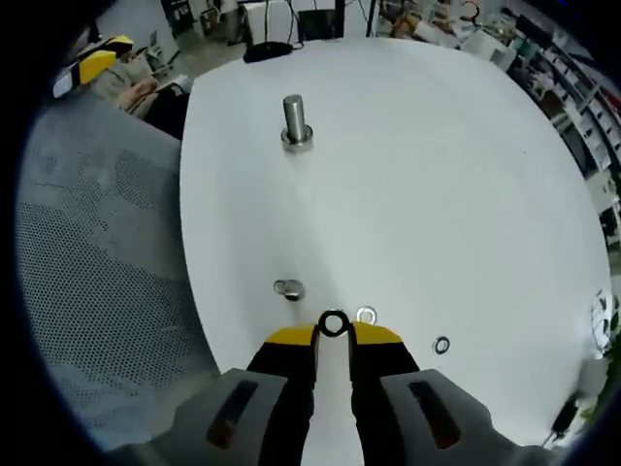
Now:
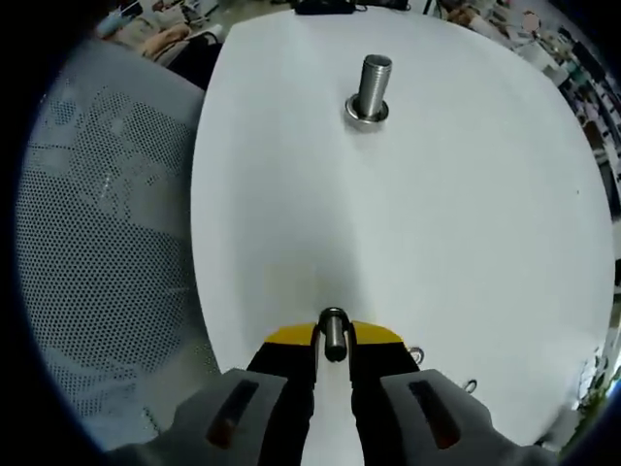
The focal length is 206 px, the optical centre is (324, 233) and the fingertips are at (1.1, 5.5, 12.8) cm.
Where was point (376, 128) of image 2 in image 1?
[309, 148]
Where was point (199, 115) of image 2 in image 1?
[179, 161]
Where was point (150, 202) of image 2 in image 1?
[144, 246]
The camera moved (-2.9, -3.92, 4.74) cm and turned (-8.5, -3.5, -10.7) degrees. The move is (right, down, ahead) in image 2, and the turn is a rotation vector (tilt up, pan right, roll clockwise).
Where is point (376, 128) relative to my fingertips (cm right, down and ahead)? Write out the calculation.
Match in image 1: (309, 148)
Lens distortion: too large to triangulate
Estimated depth ~ 16.1 cm
Right of the camera ~ 4.6 cm
Down from the camera ~ -9.2 cm
From the fingertips = (right, down, depth) - fingertips = (4.6, -9.2, 16.1) - (1.1, 5.5, 12.8) = (3.5, -14.7, 3.3) cm
Between the fingers? no
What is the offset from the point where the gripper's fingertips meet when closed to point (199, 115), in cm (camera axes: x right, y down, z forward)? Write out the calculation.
Match in image 1: (179, 161)
Lens distortion: too large to triangulate
Estimated depth ~ 18.6 cm
Right of the camera ~ -15.3 cm
Down from the camera ~ -14.5 cm
From the fingertips = (right, down, depth) - fingertips = (-15.3, -14.5, 18.6) - (1.1, 5.5, 12.8) = (-16.4, -20.0, 5.8) cm
Between the fingers? no
